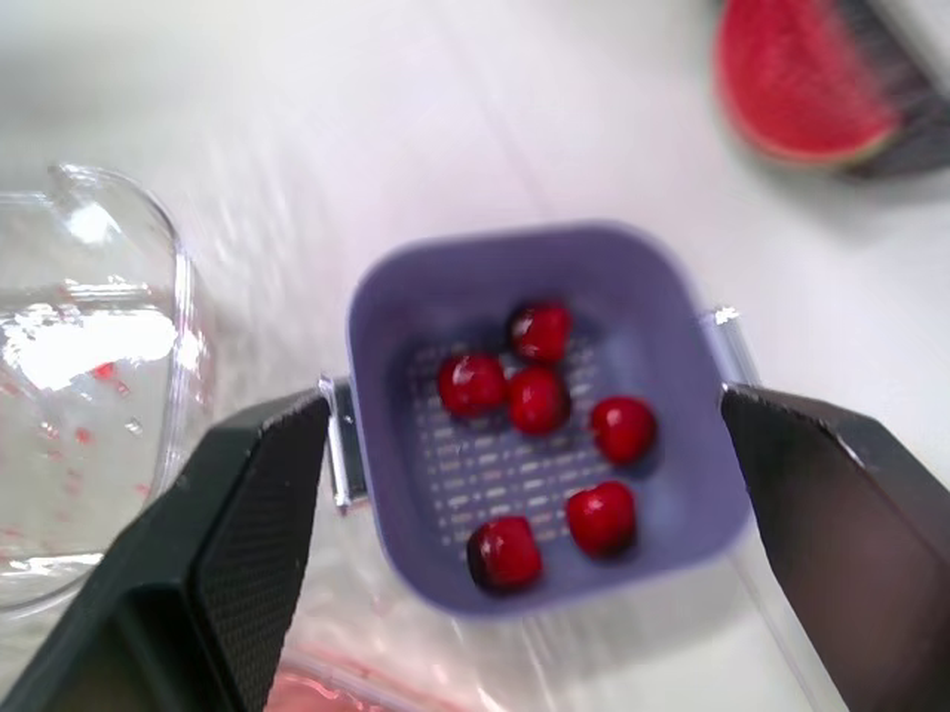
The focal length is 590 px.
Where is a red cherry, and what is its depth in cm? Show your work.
Position in the image: (621, 422)
Opposite edges: (609, 397), (638, 457)
Size in the image = sqrt((638 - 609)**2 + (457 - 397)**2) = 67 px
Physical size ~ 2.9 cm
Depth = focal length * physical size / size in the image = 590 * 2.9 / 67 = 25.5 cm
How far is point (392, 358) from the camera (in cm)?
25.7
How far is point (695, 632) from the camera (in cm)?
24.4
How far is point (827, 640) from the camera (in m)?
0.073
